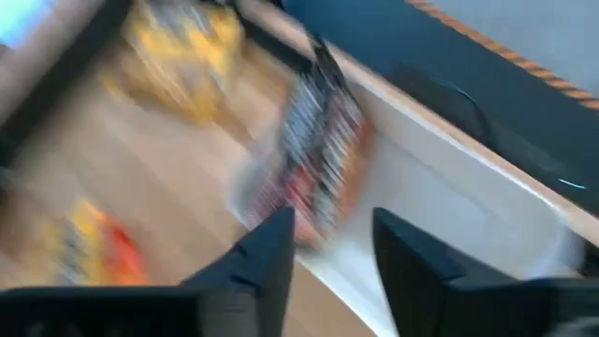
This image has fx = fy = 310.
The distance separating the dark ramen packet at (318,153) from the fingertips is 0.08m.
